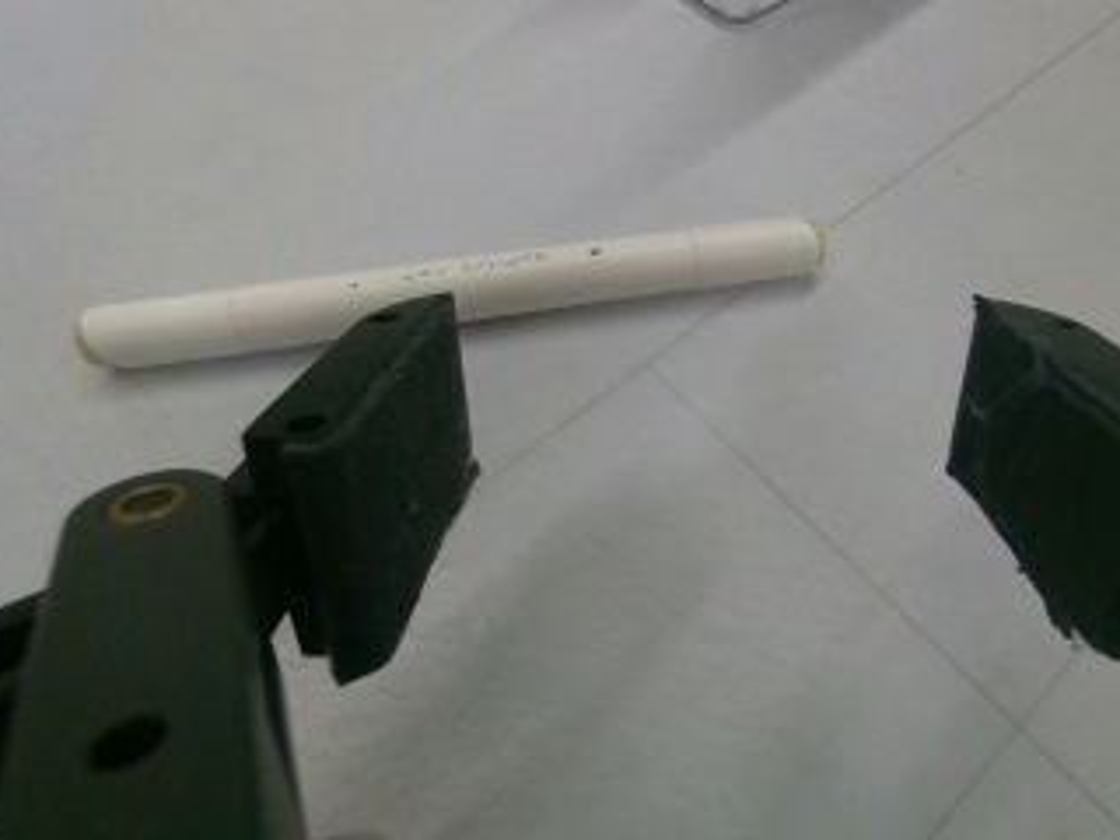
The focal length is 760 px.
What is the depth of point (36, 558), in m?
0.130
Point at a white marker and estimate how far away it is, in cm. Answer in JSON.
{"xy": [288, 313], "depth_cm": 14.5}
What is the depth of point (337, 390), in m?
0.084
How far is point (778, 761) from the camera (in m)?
0.120
